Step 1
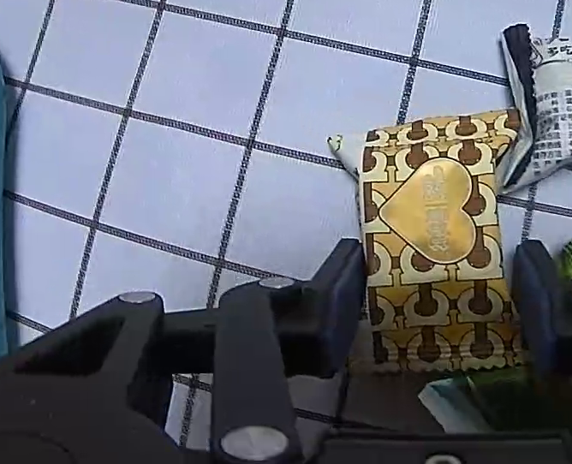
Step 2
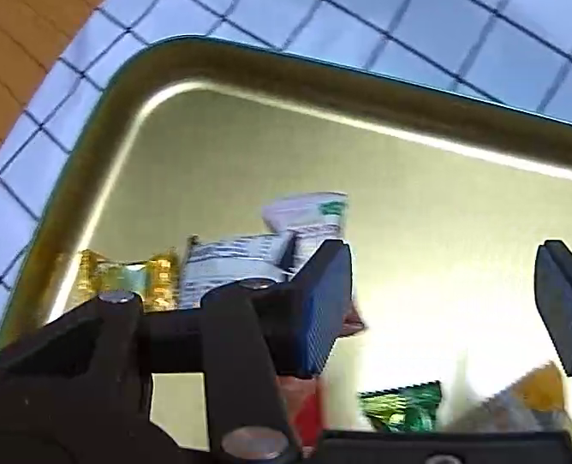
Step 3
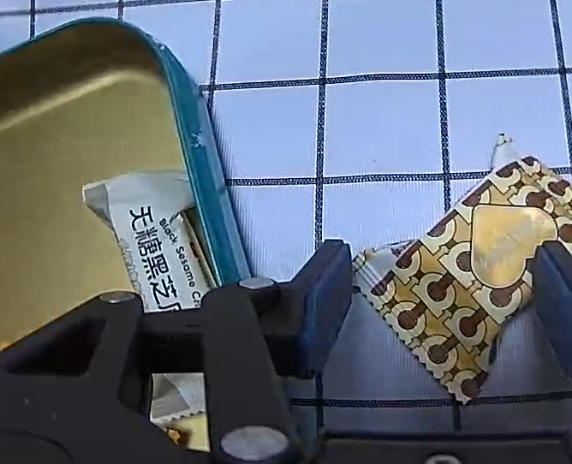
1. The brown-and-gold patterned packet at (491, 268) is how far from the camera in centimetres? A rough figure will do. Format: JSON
{"answer_cm": 17}
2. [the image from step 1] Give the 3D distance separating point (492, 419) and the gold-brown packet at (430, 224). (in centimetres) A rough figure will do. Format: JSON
{"answer_cm": 5}
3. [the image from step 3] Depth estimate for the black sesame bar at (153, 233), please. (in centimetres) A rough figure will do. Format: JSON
{"answer_cm": 19}
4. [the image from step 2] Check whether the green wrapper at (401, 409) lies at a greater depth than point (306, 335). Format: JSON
{"answer": true}
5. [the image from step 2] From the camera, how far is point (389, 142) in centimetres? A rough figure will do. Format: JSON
{"answer_cm": 29}
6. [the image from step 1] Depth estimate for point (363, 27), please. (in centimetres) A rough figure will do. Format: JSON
{"answer_cm": 19}
